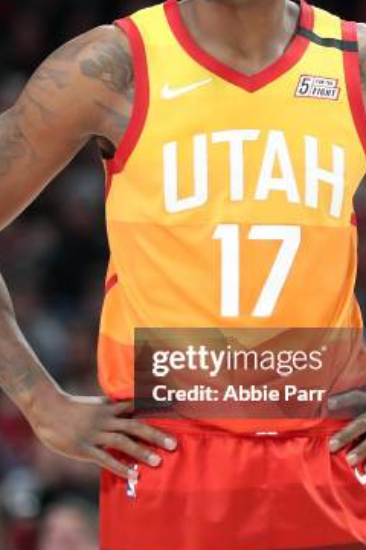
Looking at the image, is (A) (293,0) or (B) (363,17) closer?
(A) (293,0)

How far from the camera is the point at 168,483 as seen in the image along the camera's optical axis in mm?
7379

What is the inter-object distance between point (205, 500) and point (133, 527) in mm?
178

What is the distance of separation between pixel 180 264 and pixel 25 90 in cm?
57

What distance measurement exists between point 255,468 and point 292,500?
10 cm

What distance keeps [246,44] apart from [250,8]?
0.27 ft

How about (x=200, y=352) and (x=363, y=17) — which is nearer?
(x=200, y=352)

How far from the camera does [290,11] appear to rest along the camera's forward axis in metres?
8.00

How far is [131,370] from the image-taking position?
7540mm

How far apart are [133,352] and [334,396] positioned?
0.44 m

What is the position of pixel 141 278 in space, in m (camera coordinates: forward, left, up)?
(7.47, 0.08, -0.01)

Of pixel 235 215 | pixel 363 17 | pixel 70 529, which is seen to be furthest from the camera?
pixel 363 17

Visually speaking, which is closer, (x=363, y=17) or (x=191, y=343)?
(x=191, y=343)

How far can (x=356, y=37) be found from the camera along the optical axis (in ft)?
25.8

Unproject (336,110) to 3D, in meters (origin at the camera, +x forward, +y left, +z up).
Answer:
(7.61, -0.31, 0.34)

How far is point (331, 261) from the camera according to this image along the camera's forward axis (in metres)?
7.49

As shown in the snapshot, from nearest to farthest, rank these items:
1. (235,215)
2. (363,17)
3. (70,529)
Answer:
(235,215) → (70,529) → (363,17)

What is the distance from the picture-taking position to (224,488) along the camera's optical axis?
288 inches

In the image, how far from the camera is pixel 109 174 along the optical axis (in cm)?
766

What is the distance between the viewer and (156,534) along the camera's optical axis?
24.1 ft

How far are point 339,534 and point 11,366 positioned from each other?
0.82 m

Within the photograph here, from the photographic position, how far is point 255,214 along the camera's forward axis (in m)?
7.36

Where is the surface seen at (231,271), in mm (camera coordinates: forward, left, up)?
(7340, -95, 6)
